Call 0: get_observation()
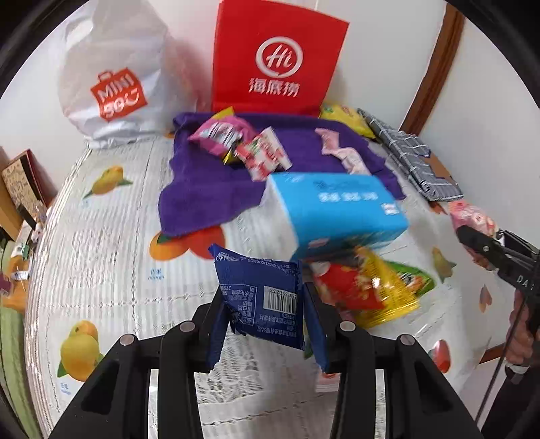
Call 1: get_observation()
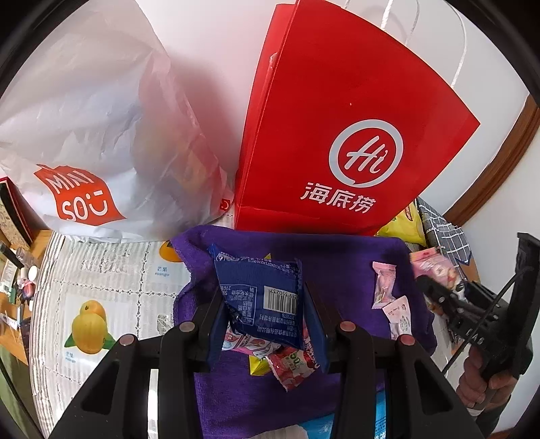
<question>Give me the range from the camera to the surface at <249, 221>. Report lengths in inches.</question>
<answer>10.2in</answer>
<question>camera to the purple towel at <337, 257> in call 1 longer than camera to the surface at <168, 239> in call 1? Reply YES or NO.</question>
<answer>YES</answer>
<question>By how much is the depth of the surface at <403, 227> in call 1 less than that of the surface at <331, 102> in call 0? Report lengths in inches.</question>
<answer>4.9in</answer>
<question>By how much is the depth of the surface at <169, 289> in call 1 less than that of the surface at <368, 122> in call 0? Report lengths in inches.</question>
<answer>9.7in</answer>
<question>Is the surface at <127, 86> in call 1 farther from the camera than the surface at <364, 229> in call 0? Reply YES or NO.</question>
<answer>NO</answer>
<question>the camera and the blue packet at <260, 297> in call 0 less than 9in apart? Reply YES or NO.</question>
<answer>YES</answer>
